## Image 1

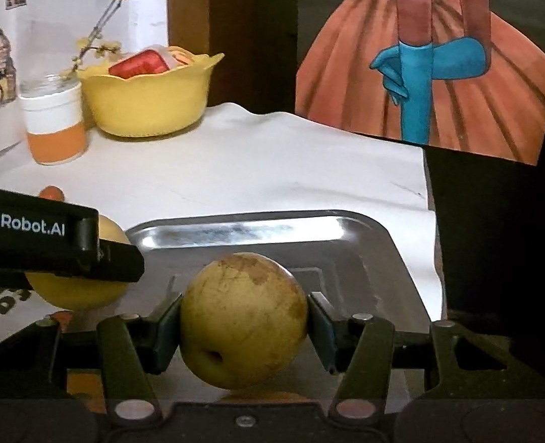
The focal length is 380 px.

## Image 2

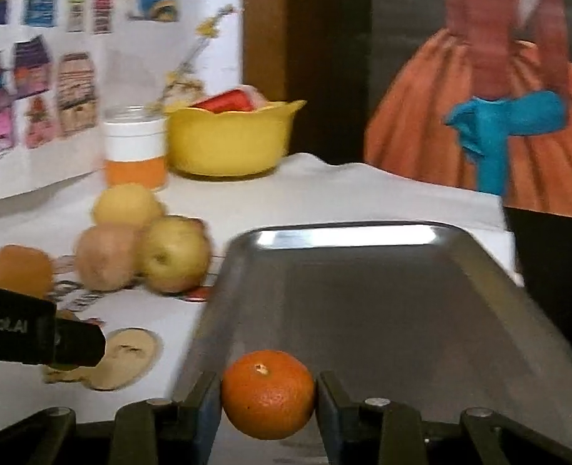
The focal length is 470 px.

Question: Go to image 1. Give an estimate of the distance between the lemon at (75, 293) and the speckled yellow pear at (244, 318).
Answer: ~11 cm

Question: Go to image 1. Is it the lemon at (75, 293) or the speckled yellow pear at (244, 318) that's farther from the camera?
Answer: The lemon sits farther back.

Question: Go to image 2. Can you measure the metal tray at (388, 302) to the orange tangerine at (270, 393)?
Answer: roughly 19 cm

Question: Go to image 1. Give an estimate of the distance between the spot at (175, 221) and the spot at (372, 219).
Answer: approx 15 cm

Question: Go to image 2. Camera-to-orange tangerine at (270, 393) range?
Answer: I'd estimate 13 cm.

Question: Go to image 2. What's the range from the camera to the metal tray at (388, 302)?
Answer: 31 cm from the camera.

